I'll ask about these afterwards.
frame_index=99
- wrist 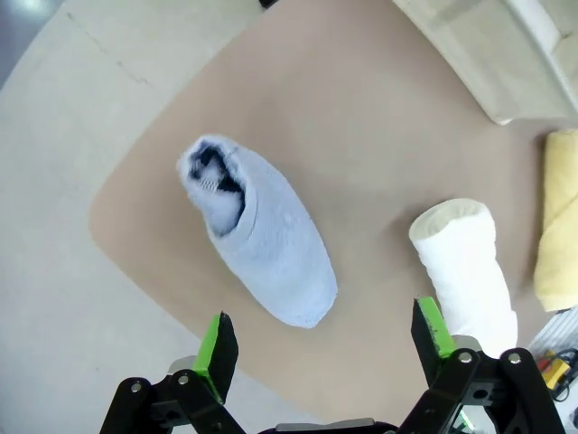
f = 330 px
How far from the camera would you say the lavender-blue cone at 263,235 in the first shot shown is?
0.160 metres
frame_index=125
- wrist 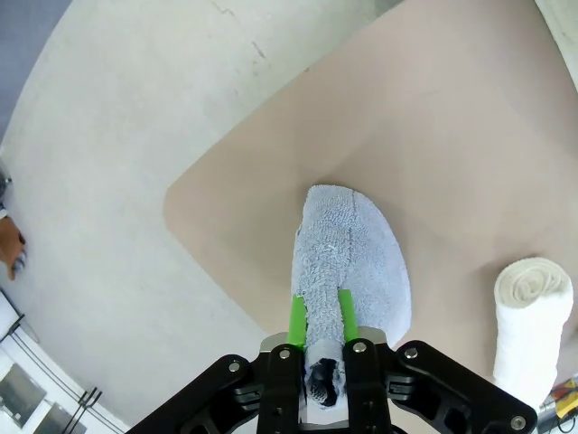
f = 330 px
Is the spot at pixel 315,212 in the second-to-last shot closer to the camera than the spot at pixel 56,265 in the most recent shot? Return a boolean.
true
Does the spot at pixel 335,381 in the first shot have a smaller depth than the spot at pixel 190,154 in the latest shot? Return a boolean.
true
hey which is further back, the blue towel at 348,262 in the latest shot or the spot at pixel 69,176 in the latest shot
the spot at pixel 69,176 in the latest shot
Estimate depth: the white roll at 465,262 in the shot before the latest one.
0.273 metres
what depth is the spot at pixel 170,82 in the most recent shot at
1.125 metres
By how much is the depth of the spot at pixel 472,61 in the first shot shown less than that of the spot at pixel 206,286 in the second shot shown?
1.276 metres
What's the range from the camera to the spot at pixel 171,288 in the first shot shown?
0.349 metres
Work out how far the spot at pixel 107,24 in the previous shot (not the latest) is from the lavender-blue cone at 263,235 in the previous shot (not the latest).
1.365 metres
